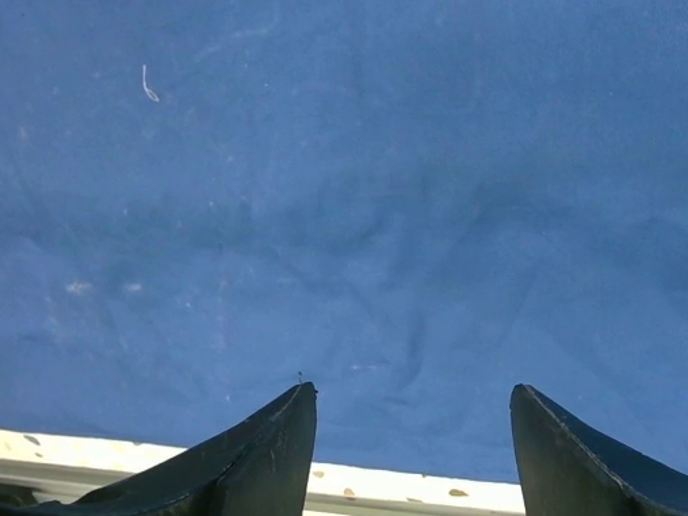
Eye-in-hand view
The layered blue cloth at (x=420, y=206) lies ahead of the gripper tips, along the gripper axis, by 11.9 centimetres.
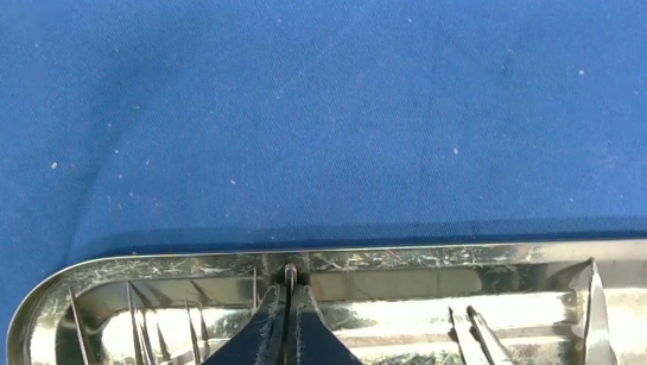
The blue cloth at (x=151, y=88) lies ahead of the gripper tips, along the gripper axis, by 3.4 centimetres.
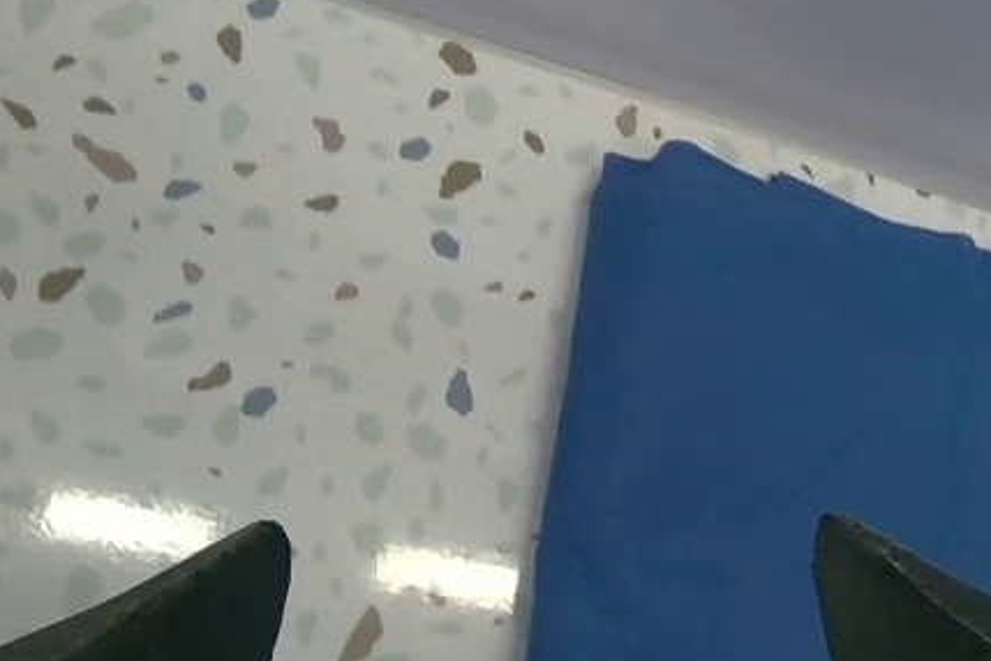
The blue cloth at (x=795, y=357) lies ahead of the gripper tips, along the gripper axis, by 22.6 centimetres.
